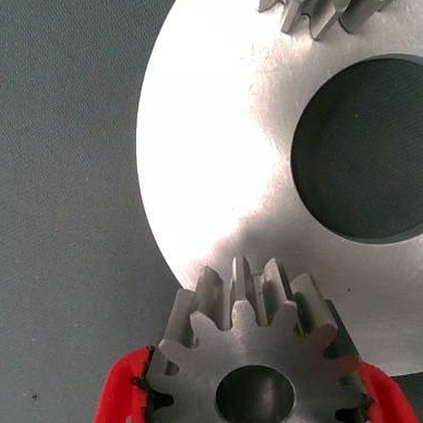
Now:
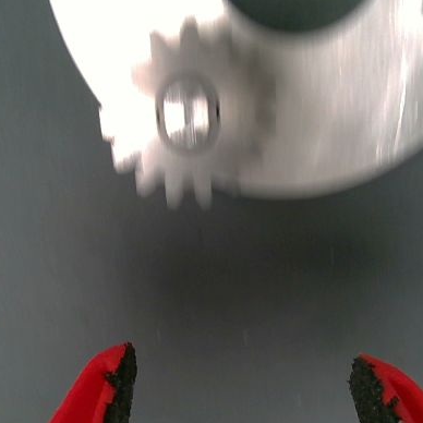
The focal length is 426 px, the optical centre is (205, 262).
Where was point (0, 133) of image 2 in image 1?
[92, 305]
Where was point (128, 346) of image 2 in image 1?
on the gripper
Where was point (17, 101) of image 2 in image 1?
[110, 280]
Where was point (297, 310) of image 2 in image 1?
out of view
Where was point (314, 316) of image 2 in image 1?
out of view
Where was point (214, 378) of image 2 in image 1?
out of view
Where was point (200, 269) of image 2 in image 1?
out of view
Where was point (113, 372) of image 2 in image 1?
on the gripper
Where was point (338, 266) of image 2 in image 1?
out of view
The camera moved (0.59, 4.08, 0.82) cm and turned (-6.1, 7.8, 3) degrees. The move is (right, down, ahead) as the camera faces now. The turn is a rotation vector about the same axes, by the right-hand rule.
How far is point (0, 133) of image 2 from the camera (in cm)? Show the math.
In image 1: (92, 305)
Lens distortion: small
With the camera's turn undone = (92, 305) rotated by (6.1, -7.8, -3) degrees = (29, 268)
Parallax in y = 268 - 133 = 135 px
Pixels from centre = 268 - 262 = 6 px
Depth = (focal length · move down - pixels from centre · move ahead) / parallax = (426 · 4.08 - 6 · 0.82) / 135 = (1738.08 - 4.92) / 135 = 1733.16 / 135 = 12.8 cm
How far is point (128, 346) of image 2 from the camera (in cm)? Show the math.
In image 1: it moves with the camera, so can't triangulate
Estimated depth ≈ 9.1 cm
